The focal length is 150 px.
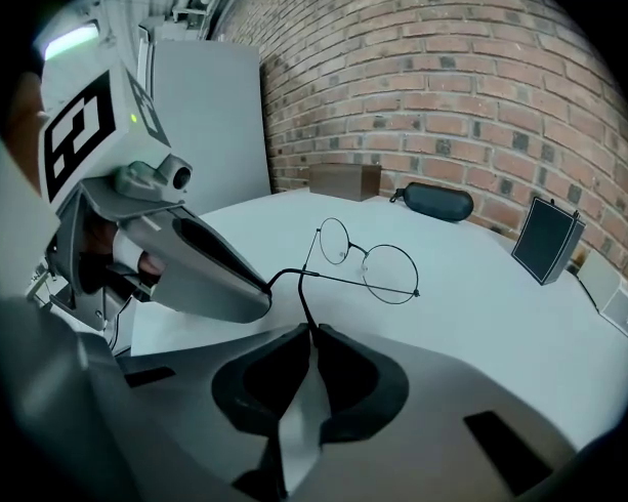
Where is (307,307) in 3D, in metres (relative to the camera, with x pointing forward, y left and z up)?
(0.142, 0.006, -0.054)

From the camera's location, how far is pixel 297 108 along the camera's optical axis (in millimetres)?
517

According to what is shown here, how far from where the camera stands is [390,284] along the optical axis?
0.159 m

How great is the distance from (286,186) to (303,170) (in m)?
0.181

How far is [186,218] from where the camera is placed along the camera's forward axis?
96 mm

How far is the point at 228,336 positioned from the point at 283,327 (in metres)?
0.050

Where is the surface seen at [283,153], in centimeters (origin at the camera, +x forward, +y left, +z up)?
(70.3, 15.7, 50.1)

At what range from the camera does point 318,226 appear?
285 millimetres

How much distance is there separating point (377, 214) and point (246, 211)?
1.086ft

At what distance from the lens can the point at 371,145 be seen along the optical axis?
0.409 m

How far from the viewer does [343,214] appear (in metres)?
0.330

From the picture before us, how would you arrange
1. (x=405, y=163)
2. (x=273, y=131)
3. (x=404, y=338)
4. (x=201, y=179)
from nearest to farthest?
(x=404, y=338) < (x=405, y=163) < (x=201, y=179) < (x=273, y=131)

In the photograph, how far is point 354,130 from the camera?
0.418 metres

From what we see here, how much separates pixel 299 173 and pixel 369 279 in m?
0.671

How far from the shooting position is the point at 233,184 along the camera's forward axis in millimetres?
646

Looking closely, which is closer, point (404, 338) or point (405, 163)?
point (404, 338)

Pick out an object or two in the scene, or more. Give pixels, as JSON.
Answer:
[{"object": "glasses", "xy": [366, 261]}]

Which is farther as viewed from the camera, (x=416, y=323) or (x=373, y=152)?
(x=373, y=152)
